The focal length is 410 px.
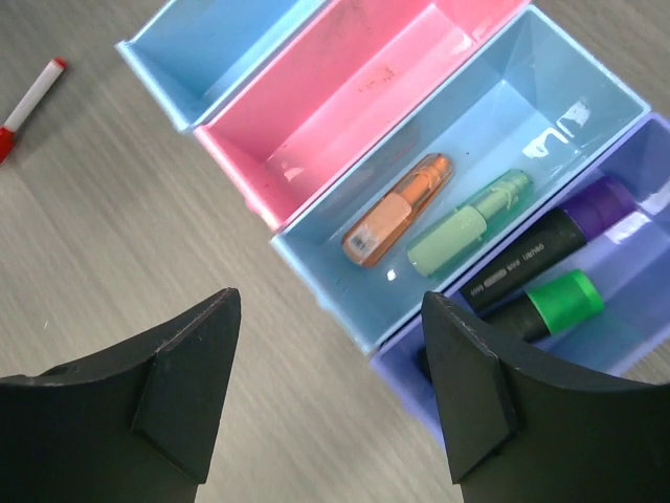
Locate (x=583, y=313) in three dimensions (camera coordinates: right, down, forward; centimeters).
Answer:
(13.7, 3.5, 22.5)

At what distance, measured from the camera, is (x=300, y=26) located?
0.212 metres

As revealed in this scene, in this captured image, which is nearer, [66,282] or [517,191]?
[517,191]

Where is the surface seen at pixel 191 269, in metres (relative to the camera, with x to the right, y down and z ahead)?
(-0.106, 0.014, 0.299)

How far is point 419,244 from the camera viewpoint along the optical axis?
0.248 m

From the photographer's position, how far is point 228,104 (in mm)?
221

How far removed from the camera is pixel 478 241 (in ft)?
0.801

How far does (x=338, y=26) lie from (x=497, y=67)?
0.092 meters

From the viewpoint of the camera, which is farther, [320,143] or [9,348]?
[9,348]

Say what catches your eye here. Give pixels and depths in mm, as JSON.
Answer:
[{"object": "green-capped highlighter", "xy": [560, 299], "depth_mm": 226}, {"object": "purple bin", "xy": [649, 304], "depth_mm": 199}, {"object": "light blue bin", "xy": [544, 94], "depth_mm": 231}, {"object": "pink bin", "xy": [345, 94], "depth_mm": 277}]

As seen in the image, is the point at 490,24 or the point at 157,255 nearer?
the point at 490,24

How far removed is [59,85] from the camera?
0.335 meters

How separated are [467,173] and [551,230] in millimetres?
60

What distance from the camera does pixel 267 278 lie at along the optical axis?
0.285 m

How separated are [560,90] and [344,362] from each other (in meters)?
0.203

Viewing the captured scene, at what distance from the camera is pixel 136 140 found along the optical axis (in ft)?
1.036

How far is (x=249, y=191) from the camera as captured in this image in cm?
20.9

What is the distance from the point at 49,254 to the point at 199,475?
297mm
